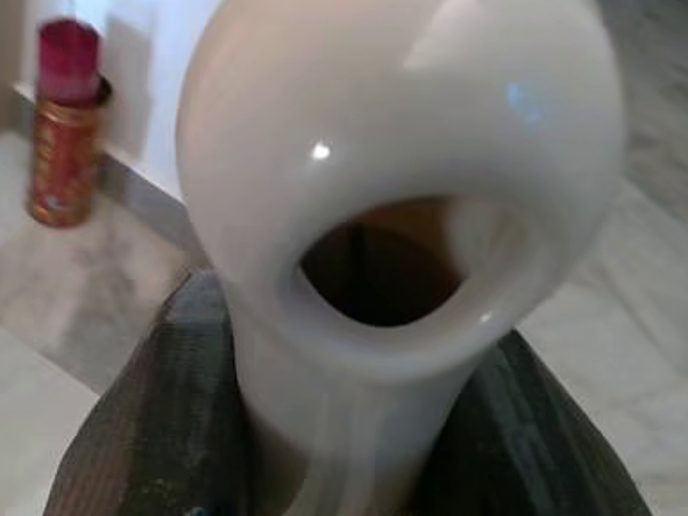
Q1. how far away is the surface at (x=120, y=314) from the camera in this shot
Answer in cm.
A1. approx. 102.4cm

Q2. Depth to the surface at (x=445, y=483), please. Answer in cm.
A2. approx. 7.3cm

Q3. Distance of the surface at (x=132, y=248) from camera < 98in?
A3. yes

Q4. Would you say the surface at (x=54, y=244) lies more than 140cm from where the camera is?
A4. no

